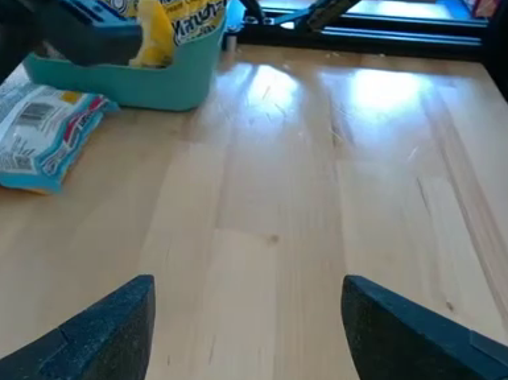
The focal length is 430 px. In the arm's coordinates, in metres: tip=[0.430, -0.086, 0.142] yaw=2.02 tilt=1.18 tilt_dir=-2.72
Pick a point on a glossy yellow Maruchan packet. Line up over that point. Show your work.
Glossy yellow Maruchan packet: pixel (184, 8)
Going straight down, the gripper lands: below the picture
Error right in the picture ≈ -0.027 m
Error up in the picture ≈ 0.316 m
Picture right, in the arm's axes = (cos(yaw), sin(yaw)) = (cos(2.02), sin(2.02)) = (-0.434, 0.901)
Picture up, in the arm's axes = (-sin(yaw), cos(yaw)) = (-0.901, -0.434)
Move = error right × picture right + error up × picture up = -0.027 × (-0.434, 0.901) + 0.316 × (-0.901, -0.434) = (-0.273, -0.161) m
New position = tip + move = (0.430, -0.086) + (-0.273, -0.161) = (0.157, -0.247) m
Length of the move = √((-0.273)² + (-0.161)²) = 0.317 m
Lined up before moving (within 0.02 m)? 0.317 ≥ 0.02, so no
